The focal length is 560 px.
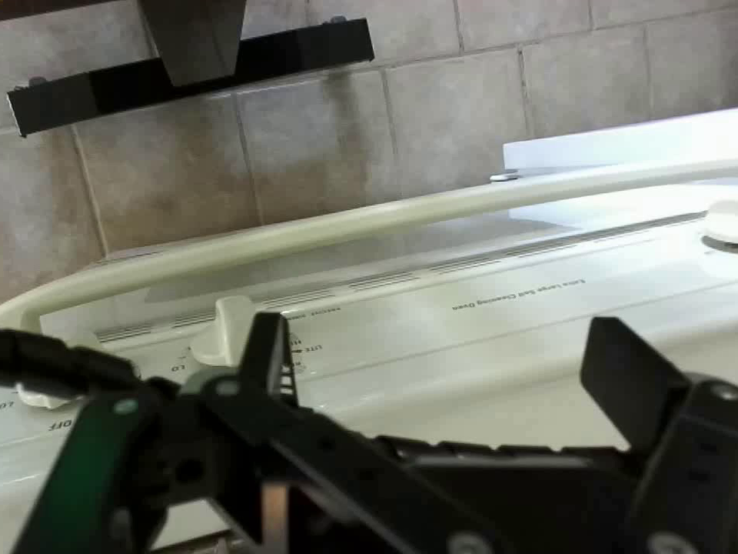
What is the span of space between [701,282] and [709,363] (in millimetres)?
58

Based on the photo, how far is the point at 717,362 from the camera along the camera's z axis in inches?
12.44

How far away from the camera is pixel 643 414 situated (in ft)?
0.426

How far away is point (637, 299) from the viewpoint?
0.343 meters

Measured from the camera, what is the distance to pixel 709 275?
357 millimetres

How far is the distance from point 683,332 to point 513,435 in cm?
10.4

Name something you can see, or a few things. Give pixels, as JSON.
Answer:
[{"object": "oven handle", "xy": [331, 228]}]

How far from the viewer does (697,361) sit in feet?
1.025

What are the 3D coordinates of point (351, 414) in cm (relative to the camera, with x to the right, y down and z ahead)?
(-0.9, 6.6, 27.3)

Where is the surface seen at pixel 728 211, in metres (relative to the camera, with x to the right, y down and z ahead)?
(0.232, -0.043, 0.386)

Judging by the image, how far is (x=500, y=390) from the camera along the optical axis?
28.9 centimetres

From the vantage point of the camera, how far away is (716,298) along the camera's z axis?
327 mm

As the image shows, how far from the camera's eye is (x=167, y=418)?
0.347ft
